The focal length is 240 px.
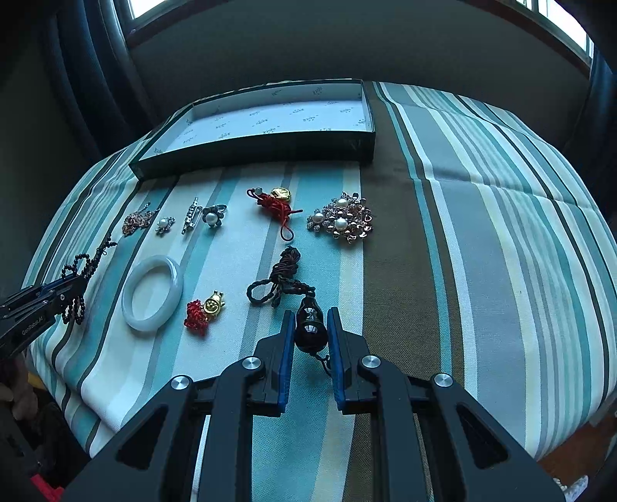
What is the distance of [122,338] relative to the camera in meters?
0.146

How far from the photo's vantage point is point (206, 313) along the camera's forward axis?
0.150 meters

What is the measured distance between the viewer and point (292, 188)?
0.700 ft

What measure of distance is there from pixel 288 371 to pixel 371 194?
0.538 feet

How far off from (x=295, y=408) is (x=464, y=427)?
94mm

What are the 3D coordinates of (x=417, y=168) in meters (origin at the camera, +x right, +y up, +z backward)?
(0.109, 0.091, -0.212)

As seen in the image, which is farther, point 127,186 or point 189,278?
point 127,186

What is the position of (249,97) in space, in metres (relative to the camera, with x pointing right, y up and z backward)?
(-0.113, 0.293, -0.348)

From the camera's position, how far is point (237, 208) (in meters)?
0.208

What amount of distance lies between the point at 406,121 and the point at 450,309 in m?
0.275

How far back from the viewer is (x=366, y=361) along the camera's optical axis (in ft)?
0.257

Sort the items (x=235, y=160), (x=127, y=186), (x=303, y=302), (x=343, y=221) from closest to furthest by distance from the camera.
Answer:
1. (x=303, y=302)
2. (x=343, y=221)
3. (x=235, y=160)
4. (x=127, y=186)

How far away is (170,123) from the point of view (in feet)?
1.035

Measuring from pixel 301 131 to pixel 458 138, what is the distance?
22.2cm

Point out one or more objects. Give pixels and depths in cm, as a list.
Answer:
- small red knot charm (197, 315): 14.3 cm
- glossy dark gourd-shaped pendant (311, 328): 11.2 cm
- open green box (270, 151): 22.8 cm

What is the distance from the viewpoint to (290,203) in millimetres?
203

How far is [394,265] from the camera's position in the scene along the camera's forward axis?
158 mm

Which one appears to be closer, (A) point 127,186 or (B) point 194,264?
(B) point 194,264
